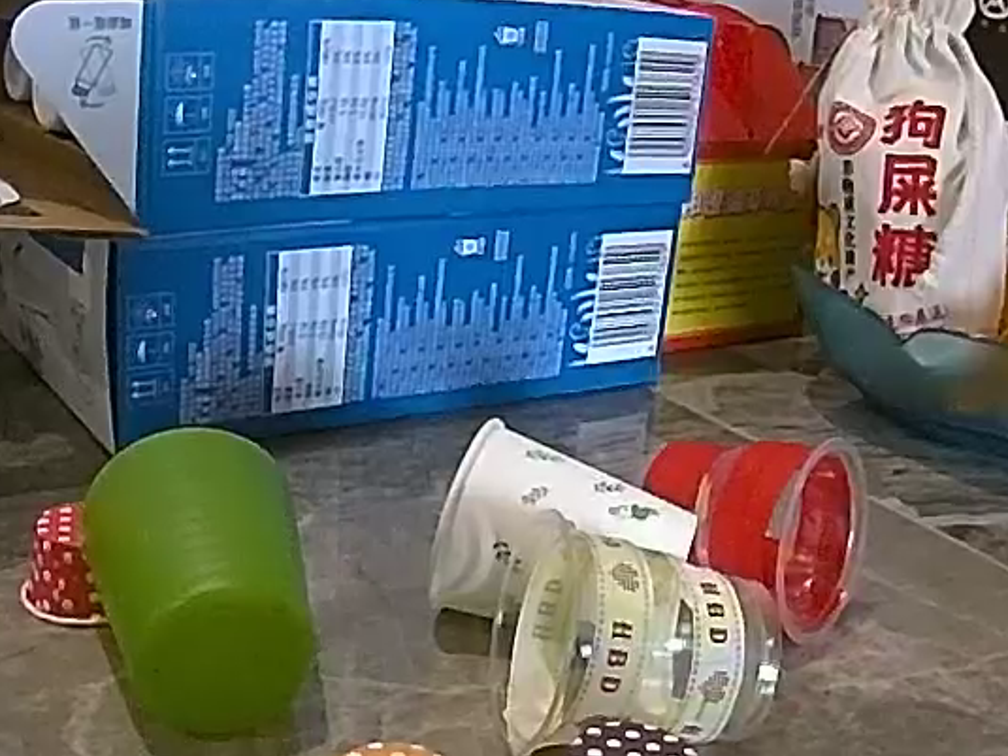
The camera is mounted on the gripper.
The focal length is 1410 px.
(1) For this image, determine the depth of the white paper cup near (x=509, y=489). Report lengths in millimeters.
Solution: approximately 467 mm
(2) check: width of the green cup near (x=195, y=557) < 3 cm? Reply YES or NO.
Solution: NO
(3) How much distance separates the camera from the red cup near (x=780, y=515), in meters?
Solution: approximately 0.473 m
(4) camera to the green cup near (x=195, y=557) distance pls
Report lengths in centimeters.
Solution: approximately 41.3 cm
